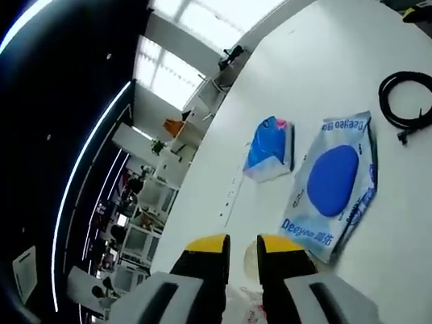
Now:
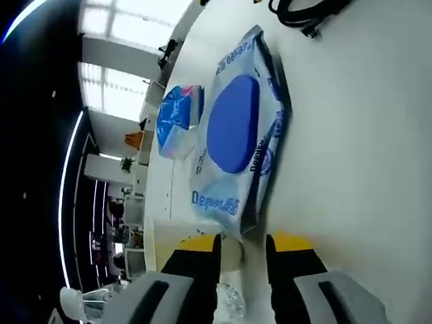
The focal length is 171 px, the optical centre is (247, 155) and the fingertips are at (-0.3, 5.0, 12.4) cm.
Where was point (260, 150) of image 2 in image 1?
[354, 209]
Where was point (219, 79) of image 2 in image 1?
[325, 136]
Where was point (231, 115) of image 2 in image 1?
[335, 174]
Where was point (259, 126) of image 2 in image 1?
[353, 190]
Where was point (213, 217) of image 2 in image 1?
[305, 243]
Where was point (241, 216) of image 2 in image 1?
[333, 247]
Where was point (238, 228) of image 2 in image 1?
[328, 255]
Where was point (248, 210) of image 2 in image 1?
[337, 245]
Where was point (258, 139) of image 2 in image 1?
[351, 200]
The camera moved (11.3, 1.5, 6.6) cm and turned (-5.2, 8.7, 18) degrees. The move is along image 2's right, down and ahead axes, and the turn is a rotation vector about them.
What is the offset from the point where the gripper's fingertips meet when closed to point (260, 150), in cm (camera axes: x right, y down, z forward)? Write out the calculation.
In image 1: (354, 209)
Lens distortion: too large to triangulate
Depth by eye ~ 14.2 cm
Right of the camera = (x - centre x) * depth / focal length = (260 - 247) * 14.2 / 171 = 1.1 cm
Down from the camera = (y - centre y) * depth / focal length = (150 - 155) * 14.2 / 171 = -0.4 cm
From the fingertips = (right, down, depth) - fingertips = (1.1, -0.4, 14.2) - (-0.3, 5.0, 12.4) = (1.4, -5.4, 1.8) cm
Would the fingertips close on that exact spot? no
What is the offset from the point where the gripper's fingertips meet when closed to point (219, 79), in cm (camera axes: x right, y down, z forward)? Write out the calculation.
In image 1: (325, 136)
Lens distortion: too large to triangulate
Depth by eye ~ 22.5 cm
Right of the camera ~ -4.0 cm
Down from the camera ~ -10.8 cm
From the fingertips = (right, down, depth) - fingertips = (-4.0, -10.8, 22.5) - (-0.3, 5.0, 12.4) = (-3.7, -15.8, 10.1) cm
Would the fingertips close on that exact spot? no
